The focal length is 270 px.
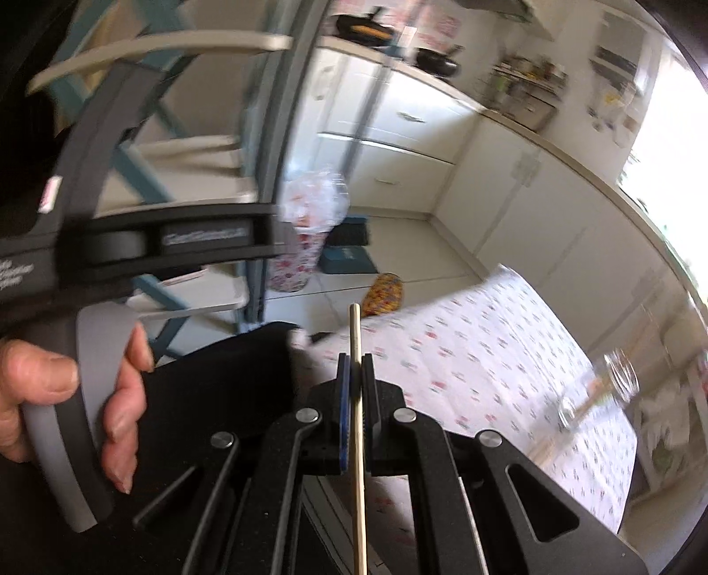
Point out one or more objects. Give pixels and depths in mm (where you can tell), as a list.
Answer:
- glass jar (612, 385)
- worktop (486, 345): 325 mm

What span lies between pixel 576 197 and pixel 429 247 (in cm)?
79.2

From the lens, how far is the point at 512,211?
107.4 cm

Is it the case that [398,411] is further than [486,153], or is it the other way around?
[486,153]

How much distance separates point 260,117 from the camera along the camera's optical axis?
0.359 m

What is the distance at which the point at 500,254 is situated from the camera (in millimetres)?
1174

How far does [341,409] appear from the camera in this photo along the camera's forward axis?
3.21 inches

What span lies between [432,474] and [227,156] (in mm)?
401

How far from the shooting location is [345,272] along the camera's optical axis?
3.301 feet

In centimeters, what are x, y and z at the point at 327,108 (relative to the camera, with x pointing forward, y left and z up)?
(82.2, 10.5, 68.7)

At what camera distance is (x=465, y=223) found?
4.345 feet

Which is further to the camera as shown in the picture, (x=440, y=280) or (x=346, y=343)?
(x=440, y=280)

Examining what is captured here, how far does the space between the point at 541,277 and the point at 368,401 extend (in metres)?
1.229

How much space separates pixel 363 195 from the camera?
122.1cm

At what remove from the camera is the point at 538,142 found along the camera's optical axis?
2.815 ft

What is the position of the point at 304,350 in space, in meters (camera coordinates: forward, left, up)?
(0.233, 0.045, -0.048)

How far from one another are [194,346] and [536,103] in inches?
79.34
